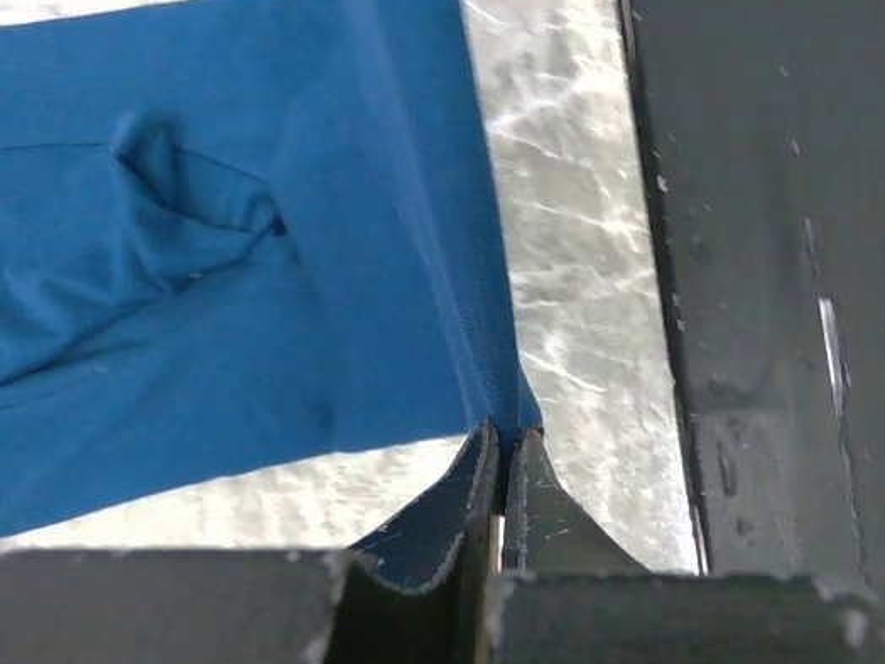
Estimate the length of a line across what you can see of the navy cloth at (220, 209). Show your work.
Actual size ~ 21.5 cm
Edges: (182, 3), (268, 463)
Size in the image = sqrt((268 - 182)**2 + (463 - 3)**2) = 468 px
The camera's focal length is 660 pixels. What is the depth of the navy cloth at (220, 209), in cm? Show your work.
Depth = focal length * actual size / size in the image = 660 * 21.5 / 468 = 30.3 cm
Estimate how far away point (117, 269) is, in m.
0.281
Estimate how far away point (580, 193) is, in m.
0.297
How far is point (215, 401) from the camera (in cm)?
29.0
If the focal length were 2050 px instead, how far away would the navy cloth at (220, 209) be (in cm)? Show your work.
Depth = focal length * actual size / size in the image = 2050 * 21.5 / 468 = 94.2 cm
